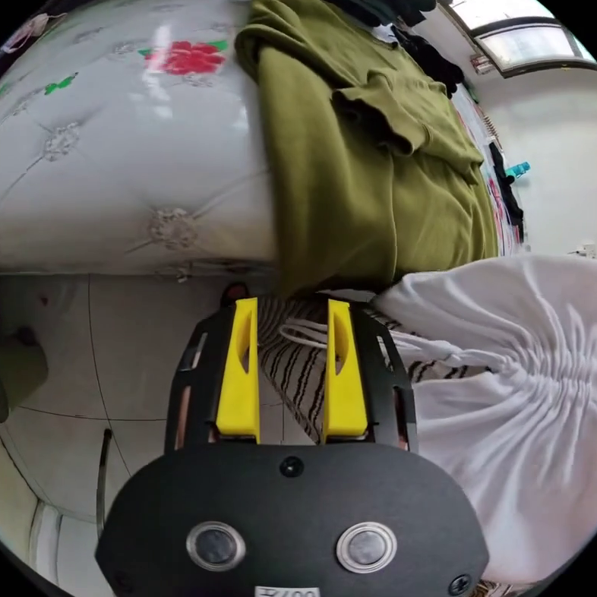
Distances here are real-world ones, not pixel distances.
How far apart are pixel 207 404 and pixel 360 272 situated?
0.18m

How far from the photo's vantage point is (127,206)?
0.10 metres

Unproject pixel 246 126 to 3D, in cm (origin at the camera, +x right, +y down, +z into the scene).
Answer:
(-3.7, -12.5, 12.3)

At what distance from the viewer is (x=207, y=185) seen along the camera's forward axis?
0.12m

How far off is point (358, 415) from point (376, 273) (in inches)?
6.47

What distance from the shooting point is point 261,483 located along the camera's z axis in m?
0.04

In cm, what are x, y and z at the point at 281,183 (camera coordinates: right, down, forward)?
(-1.2, -8.0, 13.6)

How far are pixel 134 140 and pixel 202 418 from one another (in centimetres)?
16.0

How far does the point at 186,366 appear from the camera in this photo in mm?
77

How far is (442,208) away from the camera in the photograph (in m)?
0.23

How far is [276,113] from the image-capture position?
0.12 meters

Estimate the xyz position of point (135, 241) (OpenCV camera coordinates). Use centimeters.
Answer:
(-10.9, -3.9, 11.5)

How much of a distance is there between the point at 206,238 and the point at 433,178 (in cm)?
28.8

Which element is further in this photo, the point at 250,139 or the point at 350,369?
the point at 250,139

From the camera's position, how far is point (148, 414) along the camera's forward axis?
2.236ft

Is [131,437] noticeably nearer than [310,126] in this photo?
No

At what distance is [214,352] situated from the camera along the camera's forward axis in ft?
0.27

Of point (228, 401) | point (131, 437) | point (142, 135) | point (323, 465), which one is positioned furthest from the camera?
point (131, 437)

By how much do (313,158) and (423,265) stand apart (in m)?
0.17

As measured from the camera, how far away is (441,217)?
23.3cm

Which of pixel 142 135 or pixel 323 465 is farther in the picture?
pixel 142 135

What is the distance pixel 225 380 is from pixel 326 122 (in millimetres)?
180

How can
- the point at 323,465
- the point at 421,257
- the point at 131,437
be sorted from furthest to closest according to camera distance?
the point at 131,437
the point at 421,257
the point at 323,465
